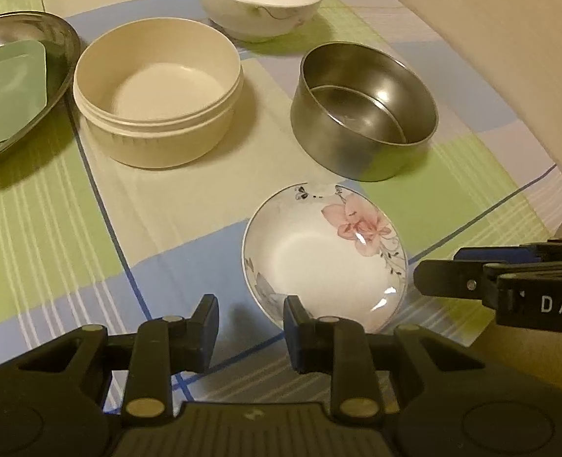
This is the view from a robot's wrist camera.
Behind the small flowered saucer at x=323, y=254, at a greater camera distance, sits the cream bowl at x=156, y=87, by 0.038 metres.
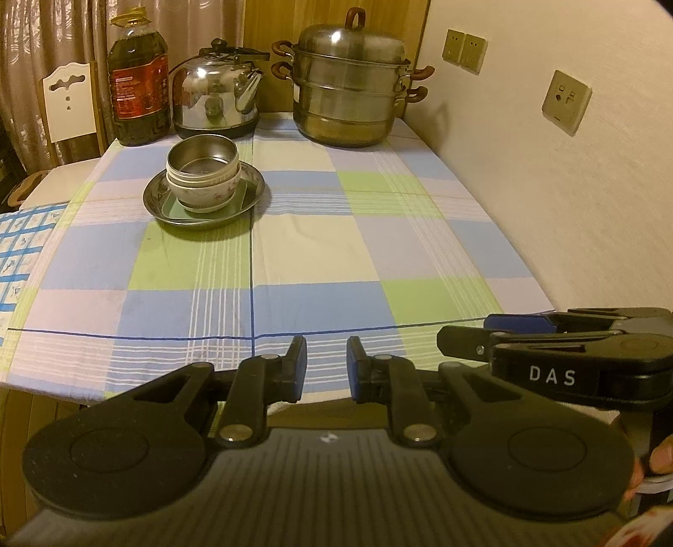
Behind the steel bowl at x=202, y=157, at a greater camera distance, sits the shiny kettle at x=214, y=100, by 0.139 metres.
